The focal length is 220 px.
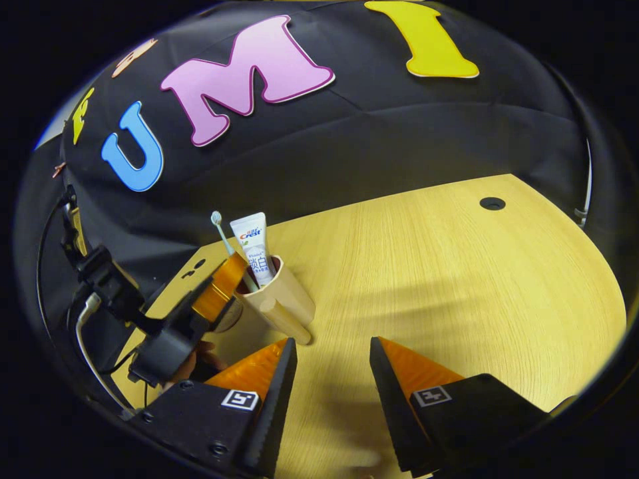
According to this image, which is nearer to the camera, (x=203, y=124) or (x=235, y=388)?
(x=235, y=388)

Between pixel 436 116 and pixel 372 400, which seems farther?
pixel 436 116

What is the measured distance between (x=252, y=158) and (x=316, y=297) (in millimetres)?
374

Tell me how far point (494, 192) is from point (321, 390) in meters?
0.494

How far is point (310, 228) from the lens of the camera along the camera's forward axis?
52.7 cm

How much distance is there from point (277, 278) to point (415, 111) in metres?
0.421

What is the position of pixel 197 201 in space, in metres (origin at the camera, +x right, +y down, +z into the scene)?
(-0.374, -0.132, 0.571)

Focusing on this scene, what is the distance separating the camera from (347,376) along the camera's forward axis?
0.602 ft

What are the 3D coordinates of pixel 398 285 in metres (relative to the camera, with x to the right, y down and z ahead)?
(0.106, 0.070, 0.269)

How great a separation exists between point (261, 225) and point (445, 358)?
270 millimetres

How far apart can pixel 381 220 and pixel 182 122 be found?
0.545 m

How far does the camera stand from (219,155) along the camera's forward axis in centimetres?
44.5

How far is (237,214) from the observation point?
23.82 inches

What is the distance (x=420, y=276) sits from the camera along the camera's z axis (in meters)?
0.262

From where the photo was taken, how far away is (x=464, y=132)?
1.057 feet

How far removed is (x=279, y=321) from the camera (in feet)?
0.678

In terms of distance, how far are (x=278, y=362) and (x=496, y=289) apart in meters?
0.246

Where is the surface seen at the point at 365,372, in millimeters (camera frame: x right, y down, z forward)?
(46, 158, 179)

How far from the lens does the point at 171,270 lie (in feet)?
2.747

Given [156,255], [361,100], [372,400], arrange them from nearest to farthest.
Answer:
[372,400] < [361,100] < [156,255]

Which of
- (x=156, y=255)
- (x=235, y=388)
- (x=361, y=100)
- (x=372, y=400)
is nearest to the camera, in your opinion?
(x=235, y=388)

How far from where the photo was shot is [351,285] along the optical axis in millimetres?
308

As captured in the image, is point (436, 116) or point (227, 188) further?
point (227, 188)
